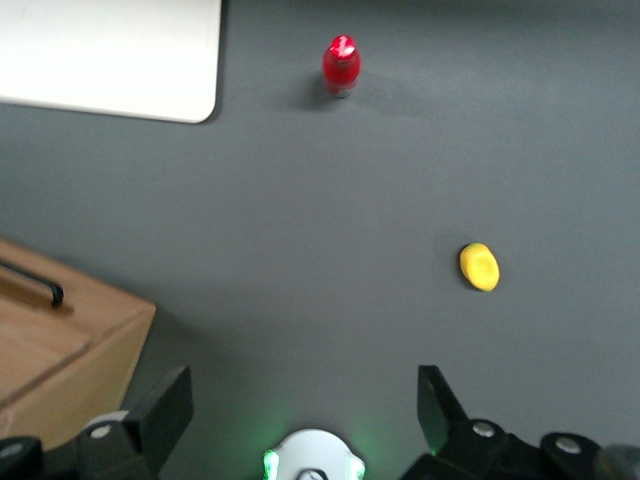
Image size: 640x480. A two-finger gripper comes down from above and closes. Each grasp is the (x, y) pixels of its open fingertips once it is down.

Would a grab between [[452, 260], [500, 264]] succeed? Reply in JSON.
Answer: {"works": true}

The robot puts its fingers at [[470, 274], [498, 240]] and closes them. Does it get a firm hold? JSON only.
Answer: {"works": false, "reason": "finger_hits_object"}

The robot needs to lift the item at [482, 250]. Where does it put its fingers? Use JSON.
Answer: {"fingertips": [[463, 282], [489, 246]]}

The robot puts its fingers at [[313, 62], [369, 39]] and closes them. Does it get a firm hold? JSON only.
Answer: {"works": true}

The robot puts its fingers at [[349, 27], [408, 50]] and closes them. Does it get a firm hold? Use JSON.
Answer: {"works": false, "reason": "misses"}

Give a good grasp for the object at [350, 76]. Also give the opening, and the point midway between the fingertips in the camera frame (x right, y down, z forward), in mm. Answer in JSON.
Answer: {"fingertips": [[323, 78], [363, 32]], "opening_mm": 72, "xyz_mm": [23, -223, 464]}

